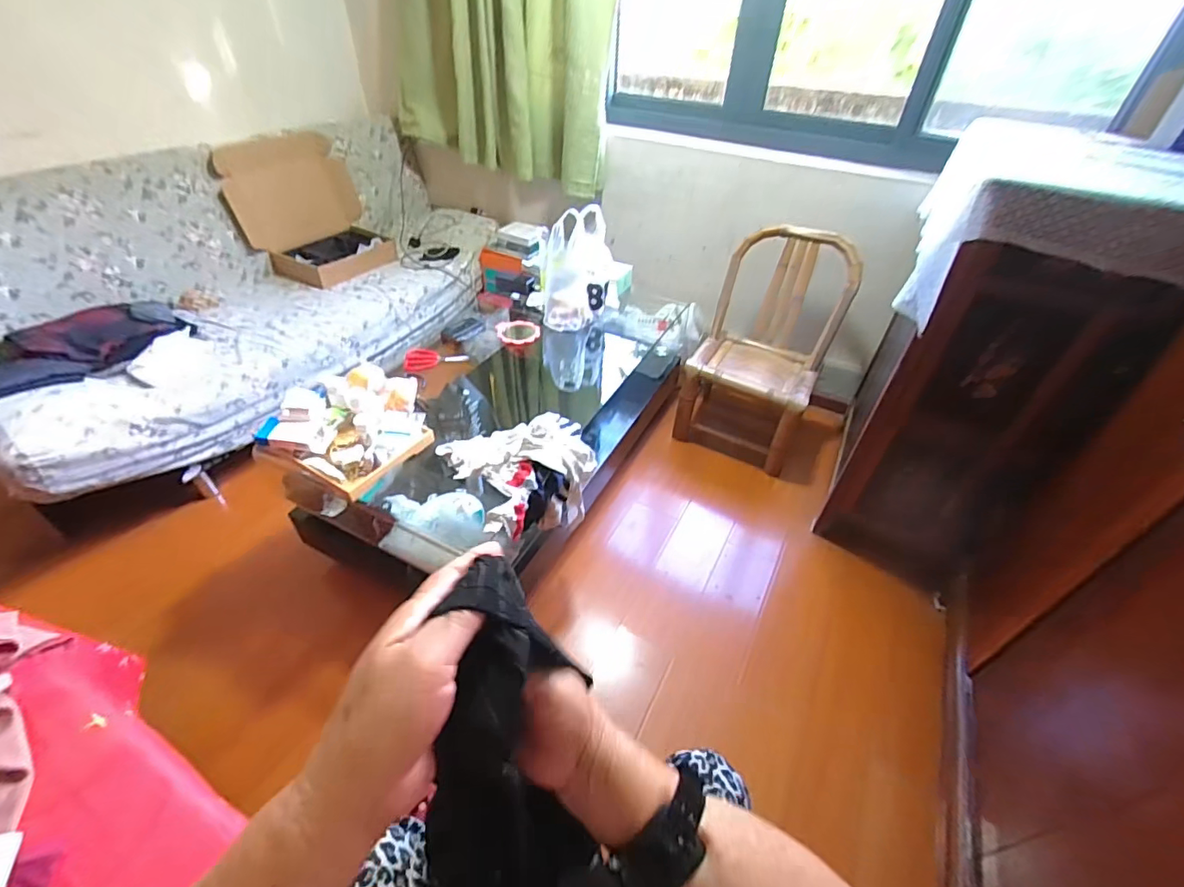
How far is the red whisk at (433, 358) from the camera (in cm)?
139.9
